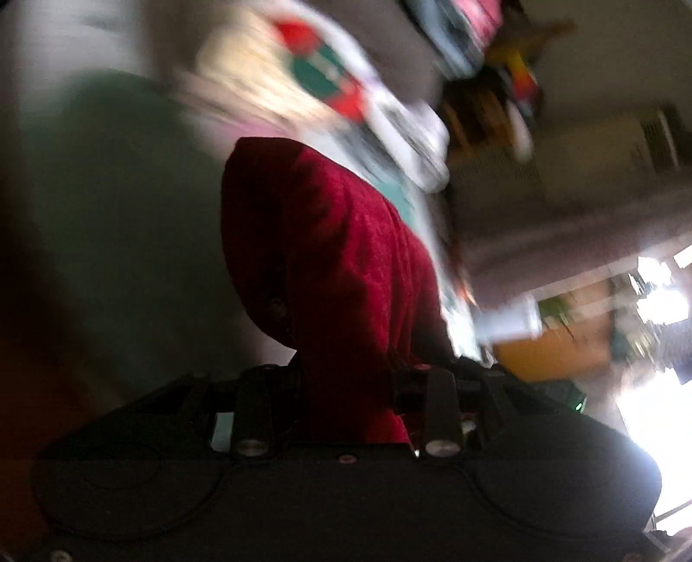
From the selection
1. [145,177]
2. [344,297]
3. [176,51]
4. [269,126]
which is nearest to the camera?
[344,297]

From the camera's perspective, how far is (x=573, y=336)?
1.754 meters

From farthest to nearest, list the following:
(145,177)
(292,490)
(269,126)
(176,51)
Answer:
(269,126) > (176,51) > (145,177) > (292,490)

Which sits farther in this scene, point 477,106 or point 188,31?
point 477,106

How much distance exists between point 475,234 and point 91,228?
1.404m

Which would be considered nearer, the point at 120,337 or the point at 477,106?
the point at 120,337

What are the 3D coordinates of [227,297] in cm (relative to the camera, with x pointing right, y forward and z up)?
(-7.7, 19.9, -1.1)

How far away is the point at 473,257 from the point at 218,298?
4.066 feet

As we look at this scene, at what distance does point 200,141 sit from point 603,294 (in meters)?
2.169

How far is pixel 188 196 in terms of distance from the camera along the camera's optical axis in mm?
185

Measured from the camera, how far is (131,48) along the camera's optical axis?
141 mm

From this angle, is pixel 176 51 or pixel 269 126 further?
pixel 269 126

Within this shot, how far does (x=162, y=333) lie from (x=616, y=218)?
4.787ft

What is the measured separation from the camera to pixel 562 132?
1292 mm

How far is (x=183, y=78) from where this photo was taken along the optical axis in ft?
0.617

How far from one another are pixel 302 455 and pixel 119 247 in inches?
5.51

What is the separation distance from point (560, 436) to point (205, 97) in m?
0.288

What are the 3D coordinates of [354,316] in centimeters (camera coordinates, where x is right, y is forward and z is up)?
(0.3, 10.9, -1.2)

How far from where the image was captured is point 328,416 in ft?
0.329

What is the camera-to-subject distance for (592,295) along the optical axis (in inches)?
61.50

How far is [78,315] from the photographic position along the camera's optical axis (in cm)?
10.8

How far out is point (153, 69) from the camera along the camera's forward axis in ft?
0.530

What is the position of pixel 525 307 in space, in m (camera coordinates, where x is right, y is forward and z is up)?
(0.920, 1.482, -0.136)
